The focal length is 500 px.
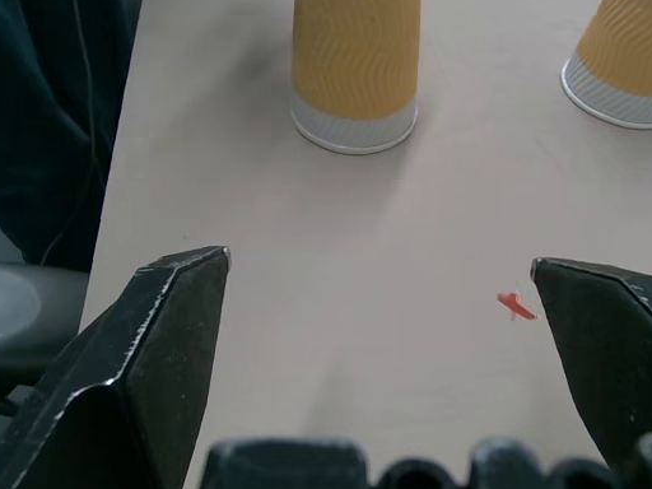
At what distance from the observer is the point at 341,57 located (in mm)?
224

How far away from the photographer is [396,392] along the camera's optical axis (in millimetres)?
188

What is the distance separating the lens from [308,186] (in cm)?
25.1

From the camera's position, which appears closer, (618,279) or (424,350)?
(618,279)

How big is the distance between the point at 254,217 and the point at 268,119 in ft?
0.23

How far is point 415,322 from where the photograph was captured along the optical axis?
0.20m

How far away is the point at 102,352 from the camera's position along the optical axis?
0.203 feet

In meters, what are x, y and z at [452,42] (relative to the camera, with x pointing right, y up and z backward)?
(0.084, 0.134, -0.328)

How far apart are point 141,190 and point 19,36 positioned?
0.41 meters

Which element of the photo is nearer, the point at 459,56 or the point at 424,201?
the point at 424,201

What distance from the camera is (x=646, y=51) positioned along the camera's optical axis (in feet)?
0.79

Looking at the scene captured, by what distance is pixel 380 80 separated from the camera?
23.3cm

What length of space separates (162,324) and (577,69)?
294 millimetres

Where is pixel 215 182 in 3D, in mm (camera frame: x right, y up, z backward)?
(-54, 31, -252)

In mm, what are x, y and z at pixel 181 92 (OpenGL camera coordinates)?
(-83, 88, -292)

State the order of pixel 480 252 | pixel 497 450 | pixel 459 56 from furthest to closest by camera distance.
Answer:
pixel 459 56 → pixel 480 252 → pixel 497 450

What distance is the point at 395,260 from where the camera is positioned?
8.83 inches

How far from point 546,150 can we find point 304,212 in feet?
0.45

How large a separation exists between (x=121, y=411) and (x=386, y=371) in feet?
0.47

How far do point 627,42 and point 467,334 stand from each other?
0.574ft

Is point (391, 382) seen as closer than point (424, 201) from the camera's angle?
Yes

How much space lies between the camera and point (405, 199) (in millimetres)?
247

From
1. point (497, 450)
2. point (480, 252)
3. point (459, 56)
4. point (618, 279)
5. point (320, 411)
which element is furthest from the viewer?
point (459, 56)
